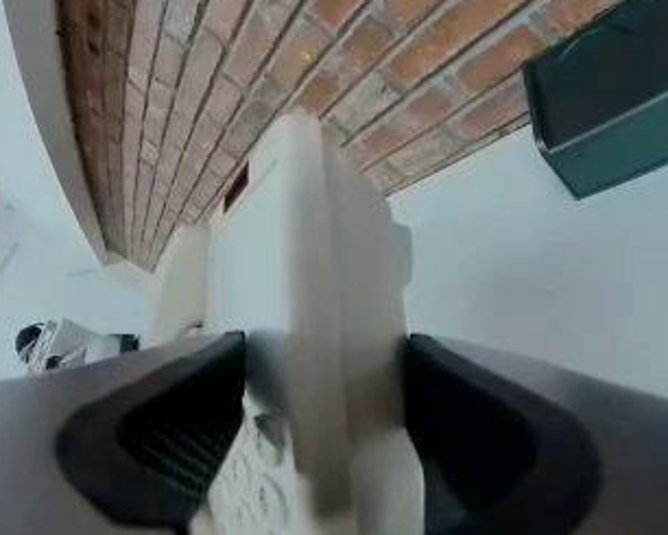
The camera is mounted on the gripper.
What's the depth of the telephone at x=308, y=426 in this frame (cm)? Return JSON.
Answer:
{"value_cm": 8.3}
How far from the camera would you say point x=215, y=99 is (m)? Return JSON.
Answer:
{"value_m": 0.504}
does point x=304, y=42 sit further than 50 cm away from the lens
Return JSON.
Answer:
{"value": false}
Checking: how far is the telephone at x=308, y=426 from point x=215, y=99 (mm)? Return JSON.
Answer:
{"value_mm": 572}
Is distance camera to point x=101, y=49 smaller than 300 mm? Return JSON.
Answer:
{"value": false}
